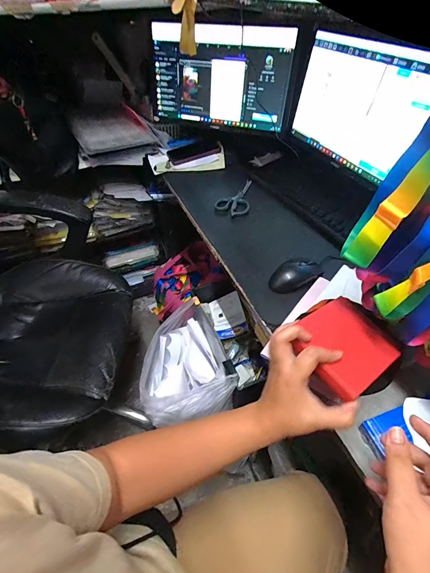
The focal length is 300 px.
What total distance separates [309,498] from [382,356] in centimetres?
28.0

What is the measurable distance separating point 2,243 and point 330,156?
3.836 ft

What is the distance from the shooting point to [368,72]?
0.64 m

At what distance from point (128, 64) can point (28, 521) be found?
1425mm

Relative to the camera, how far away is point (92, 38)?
3.233ft

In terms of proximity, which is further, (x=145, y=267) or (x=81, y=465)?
(x=145, y=267)

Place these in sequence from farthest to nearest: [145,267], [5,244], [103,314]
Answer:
[145,267], [5,244], [103,314]

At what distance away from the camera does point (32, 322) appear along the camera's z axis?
2.955ft

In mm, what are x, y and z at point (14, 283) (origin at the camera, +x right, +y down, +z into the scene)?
(-622, -11, 921)

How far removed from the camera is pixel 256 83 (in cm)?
83.3

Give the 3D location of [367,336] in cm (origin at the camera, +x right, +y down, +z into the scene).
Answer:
(20.4, 6.7, 39.8)

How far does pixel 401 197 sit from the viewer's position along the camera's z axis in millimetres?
311

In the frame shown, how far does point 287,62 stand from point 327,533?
1.04 meters

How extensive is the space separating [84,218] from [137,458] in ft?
2.47

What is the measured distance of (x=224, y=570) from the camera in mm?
439

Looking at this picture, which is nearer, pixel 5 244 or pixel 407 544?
pixel 407 544

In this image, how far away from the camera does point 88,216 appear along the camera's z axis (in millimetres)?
909

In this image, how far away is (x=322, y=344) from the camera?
0.38 metres

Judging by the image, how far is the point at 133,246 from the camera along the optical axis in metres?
1.30

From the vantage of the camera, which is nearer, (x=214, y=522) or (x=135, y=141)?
(x=214, y=522)

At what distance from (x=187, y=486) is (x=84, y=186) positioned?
102.3 centimetres

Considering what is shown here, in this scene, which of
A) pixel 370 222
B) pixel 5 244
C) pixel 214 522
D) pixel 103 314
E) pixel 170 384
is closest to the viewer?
pixel 370 222

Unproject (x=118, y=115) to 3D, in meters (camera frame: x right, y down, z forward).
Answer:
(-0.332, -0.592, 1.028)
